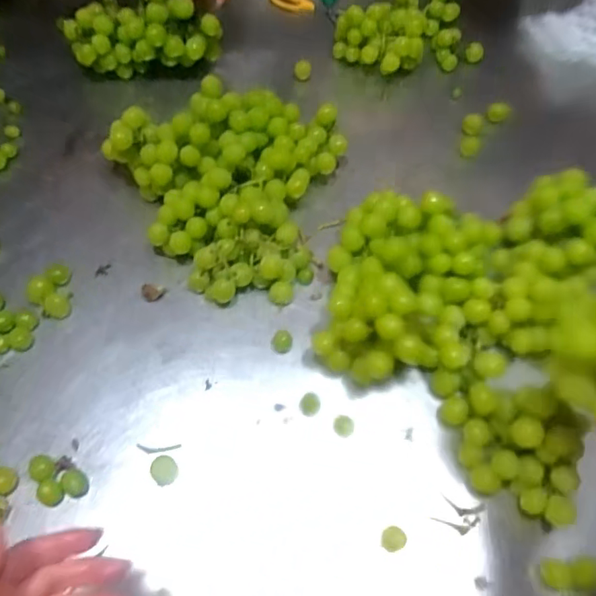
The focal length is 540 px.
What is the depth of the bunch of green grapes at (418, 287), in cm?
56.6
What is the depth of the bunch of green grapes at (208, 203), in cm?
63.0
